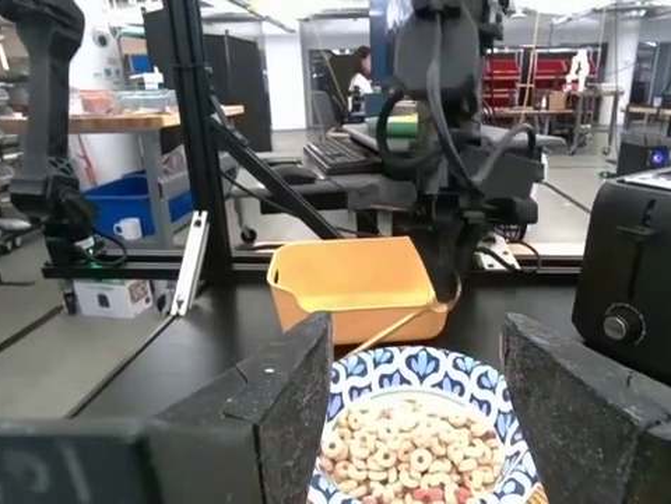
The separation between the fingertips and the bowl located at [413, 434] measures 9 in.
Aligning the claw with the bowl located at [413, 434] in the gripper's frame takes 1 in right and 7 in down.
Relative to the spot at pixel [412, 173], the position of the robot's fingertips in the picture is lower.
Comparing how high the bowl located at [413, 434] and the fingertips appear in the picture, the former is lower.
